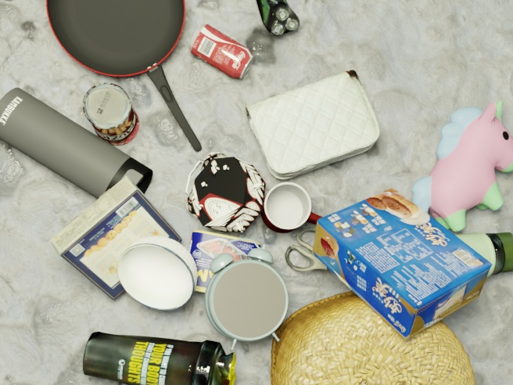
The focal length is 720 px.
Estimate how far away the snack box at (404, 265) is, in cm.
102.4
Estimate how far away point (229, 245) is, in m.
1.095
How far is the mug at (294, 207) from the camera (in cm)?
113.1
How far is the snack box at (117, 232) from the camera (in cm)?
107.1
